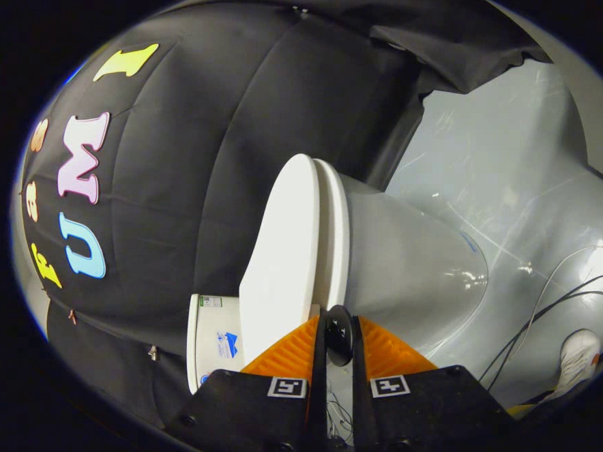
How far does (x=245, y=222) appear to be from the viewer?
2.636 feet

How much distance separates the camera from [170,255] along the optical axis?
0.736 meters

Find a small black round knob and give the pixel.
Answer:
(340, 337)

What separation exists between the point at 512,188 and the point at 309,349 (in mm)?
677

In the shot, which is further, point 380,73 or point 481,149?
point 380,73

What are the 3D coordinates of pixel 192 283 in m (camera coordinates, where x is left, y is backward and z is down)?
(0.475, -0.822, 0.276)

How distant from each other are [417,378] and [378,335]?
0.051 meters

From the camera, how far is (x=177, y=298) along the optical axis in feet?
2.683

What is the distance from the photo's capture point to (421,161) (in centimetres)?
81.3

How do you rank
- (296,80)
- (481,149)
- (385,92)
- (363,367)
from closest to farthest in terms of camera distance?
(363,367), (481,149), (296,80), (385,92)

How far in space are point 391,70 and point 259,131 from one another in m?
0.684

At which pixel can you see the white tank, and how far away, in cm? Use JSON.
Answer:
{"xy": [215, 338], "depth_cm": 46.6}

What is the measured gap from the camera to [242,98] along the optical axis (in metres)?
0.585

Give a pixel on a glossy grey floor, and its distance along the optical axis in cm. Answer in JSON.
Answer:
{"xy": [511, 181], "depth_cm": 39.1}

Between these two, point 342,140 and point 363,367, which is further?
point 342,140

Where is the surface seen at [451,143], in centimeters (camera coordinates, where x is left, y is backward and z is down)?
(-56.6, -64.5, -37.7)

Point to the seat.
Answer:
(334, 235)

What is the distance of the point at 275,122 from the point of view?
66.7cm

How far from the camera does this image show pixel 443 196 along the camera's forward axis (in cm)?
66.3

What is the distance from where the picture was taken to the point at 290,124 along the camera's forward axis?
2.262ft

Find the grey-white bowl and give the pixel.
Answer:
(416, 270)

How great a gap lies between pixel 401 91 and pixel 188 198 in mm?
1032

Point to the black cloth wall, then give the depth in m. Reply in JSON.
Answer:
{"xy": [190, 181], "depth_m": 0.661}
